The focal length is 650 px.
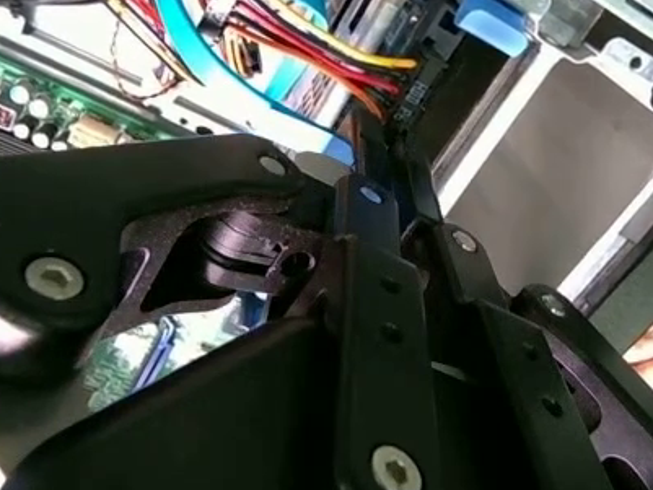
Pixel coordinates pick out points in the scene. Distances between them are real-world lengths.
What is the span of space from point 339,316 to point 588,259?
0.357 ft

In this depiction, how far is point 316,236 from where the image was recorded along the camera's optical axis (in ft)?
0.380

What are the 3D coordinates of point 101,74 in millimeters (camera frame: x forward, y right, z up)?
(297, -105, 80)

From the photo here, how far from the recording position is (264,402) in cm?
7.6

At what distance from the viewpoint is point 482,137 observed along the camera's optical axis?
0.164 meters

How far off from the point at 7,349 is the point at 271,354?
0.100 feet

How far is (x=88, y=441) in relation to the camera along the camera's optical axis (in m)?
0.063

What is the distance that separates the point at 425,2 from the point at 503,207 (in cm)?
13.3

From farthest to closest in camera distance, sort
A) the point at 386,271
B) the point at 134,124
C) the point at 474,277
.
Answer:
the point at 134,124, the point at 474,277, the point at 386,271

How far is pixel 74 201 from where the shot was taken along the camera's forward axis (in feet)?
0.269

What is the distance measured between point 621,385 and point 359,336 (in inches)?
2.09

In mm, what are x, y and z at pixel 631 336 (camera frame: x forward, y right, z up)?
(177, 84, -25)

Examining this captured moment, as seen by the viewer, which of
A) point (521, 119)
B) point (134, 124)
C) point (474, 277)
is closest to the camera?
point (474, 277)

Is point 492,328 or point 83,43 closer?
point 492,328

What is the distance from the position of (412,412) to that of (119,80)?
10.47 inches

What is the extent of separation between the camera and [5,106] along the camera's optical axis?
29.2 cm

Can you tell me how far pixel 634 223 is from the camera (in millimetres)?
164

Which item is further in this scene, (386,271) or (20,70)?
(20,70)

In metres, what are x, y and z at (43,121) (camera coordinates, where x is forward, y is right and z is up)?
(0.297, -0.132, 0.058)

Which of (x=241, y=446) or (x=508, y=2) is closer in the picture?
(x=241, y=446)

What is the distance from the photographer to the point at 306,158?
0.129 metres

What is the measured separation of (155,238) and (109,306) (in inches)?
0.88

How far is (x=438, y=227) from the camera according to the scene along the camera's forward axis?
13.1 centimetres
